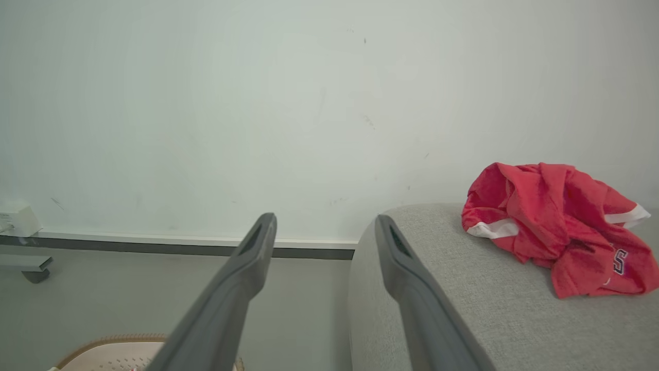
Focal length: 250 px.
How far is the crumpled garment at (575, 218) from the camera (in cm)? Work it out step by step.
True size ≈ 10.3 cm
Edges: (545, 267), (600, 181)
Size in pixels = √((600 - 545)² + (267 - 181)²) = 102 px
Distance from the camera = focal length · true size / size in pixels = 250 · 10.3 / 102 = 25.2 cm
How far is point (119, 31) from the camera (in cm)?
51.1
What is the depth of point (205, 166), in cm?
66.0
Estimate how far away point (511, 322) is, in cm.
22.6
